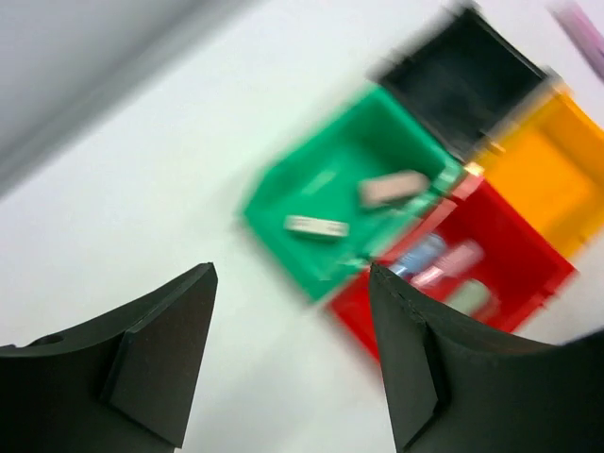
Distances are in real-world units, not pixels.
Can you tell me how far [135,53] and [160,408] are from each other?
461 mm

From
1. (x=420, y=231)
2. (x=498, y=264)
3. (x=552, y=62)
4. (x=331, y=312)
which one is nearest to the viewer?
(x=420, y=231)

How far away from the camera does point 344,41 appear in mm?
442

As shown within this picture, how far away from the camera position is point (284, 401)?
14.08 inches

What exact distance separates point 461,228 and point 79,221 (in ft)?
1.31

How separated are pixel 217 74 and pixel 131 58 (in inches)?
4.23

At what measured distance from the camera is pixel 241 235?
391 mm

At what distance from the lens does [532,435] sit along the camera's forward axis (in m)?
0.05

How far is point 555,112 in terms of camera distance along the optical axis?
1.294 feet

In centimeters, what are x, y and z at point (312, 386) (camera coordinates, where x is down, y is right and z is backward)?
(15.6, 0.7, -36.1)

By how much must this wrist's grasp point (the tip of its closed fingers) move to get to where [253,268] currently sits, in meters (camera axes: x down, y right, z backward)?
(0.025, -0.047, -0.235)

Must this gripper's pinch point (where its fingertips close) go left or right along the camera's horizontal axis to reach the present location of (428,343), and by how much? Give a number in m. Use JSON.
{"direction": "right", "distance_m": 0.032}

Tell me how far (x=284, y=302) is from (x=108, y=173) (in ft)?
0.79

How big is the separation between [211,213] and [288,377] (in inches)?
7.27

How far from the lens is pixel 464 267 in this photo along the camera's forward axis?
1.240 ft

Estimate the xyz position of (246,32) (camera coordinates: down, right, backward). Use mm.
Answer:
(-234, -71, -443)

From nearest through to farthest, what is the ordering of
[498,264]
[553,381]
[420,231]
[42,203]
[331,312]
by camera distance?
1. [553,381]
2. [420,231]
3. [331,312]
4. [498,264]
5. [42,203]

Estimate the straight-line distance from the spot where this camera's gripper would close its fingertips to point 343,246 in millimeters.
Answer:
243

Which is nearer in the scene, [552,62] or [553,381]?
[553,381]

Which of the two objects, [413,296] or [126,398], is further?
[413,296]

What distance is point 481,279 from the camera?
378 millimetres

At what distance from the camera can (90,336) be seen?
7.7cm

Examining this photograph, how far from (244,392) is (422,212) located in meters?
0.24

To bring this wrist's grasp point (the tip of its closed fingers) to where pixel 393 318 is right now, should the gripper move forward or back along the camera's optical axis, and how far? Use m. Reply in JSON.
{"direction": "back", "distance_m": 0.042}

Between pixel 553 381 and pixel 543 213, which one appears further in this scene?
pixel 543 213

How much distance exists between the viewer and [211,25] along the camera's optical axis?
44.4 cm

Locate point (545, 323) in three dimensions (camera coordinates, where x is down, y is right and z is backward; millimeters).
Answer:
(99, 248, -377)
